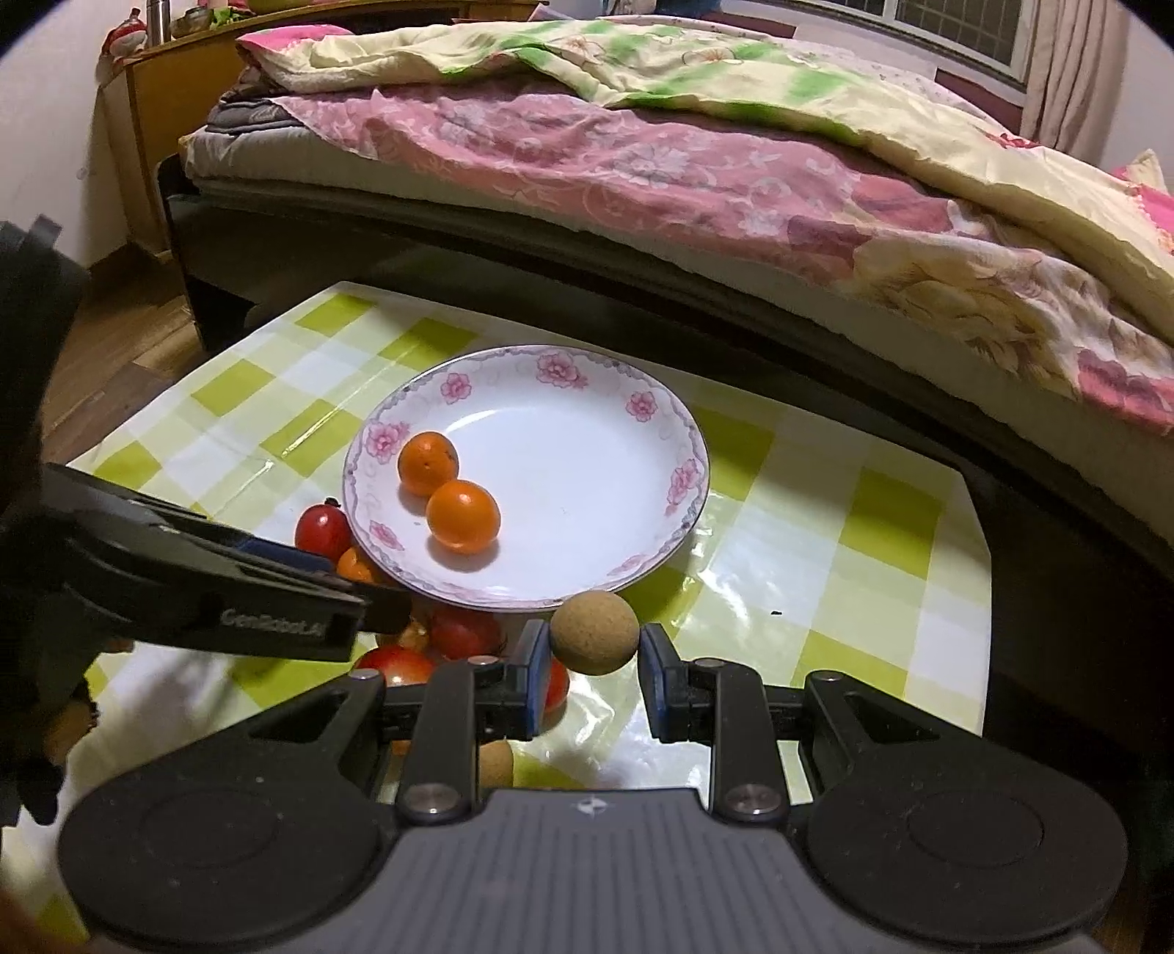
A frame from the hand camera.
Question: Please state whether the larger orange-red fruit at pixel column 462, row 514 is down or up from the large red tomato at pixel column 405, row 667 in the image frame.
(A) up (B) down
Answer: A

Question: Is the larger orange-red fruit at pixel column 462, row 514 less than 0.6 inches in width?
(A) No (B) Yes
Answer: A

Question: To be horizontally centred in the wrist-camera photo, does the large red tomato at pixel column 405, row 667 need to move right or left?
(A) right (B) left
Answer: A

